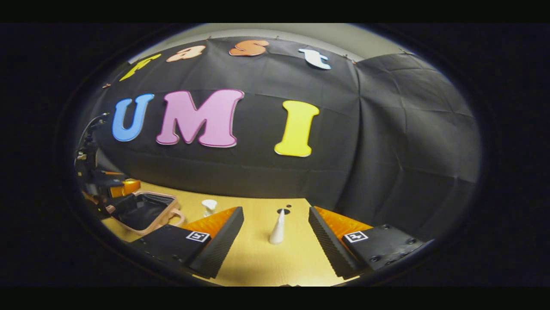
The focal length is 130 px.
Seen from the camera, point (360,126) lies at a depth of 57.3cm.
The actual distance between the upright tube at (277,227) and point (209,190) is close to 39.9cm.
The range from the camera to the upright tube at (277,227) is 29.5cm.
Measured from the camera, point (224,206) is 48.5cm away.
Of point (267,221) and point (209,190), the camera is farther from point (209,190).
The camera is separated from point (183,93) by 33.6cm.
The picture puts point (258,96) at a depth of 42.9cm.
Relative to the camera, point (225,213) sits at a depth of 12.2cm.
